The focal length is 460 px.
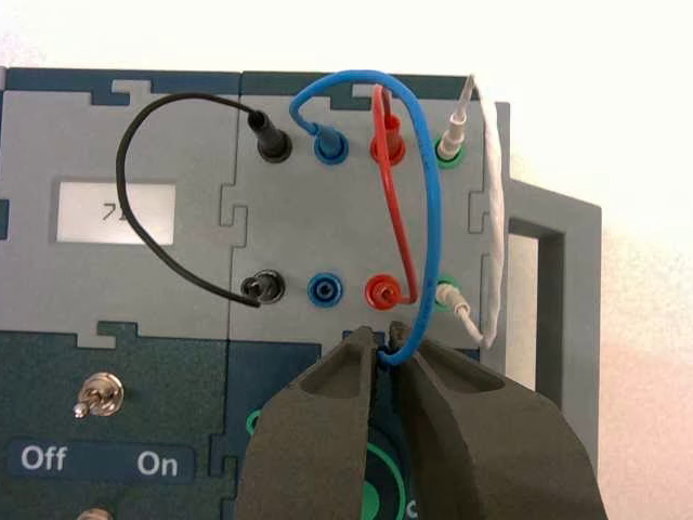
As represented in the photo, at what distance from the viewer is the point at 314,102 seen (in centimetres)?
18.7

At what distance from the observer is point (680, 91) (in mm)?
255

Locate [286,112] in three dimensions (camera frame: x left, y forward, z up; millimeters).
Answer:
(24, 187, 60)

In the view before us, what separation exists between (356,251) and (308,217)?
24 millimetres

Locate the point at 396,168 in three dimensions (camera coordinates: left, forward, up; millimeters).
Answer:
(-20, 185, 37)

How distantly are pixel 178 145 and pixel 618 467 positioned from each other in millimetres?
289

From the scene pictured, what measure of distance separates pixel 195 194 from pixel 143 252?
0.032m

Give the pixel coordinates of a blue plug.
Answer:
(329,142)

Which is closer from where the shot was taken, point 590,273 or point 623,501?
point 590,273

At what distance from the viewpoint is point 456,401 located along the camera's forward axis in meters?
0.084

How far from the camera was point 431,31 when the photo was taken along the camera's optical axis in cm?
24.8

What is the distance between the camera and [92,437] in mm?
186

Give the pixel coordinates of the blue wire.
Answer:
(430, 195)

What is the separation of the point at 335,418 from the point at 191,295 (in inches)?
4.91

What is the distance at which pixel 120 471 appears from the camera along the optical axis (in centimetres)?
18.5

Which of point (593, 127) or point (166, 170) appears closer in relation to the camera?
point (166, 170)

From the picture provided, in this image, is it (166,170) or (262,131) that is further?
(166,170)

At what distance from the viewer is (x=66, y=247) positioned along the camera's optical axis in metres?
0.190

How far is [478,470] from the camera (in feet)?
0.229
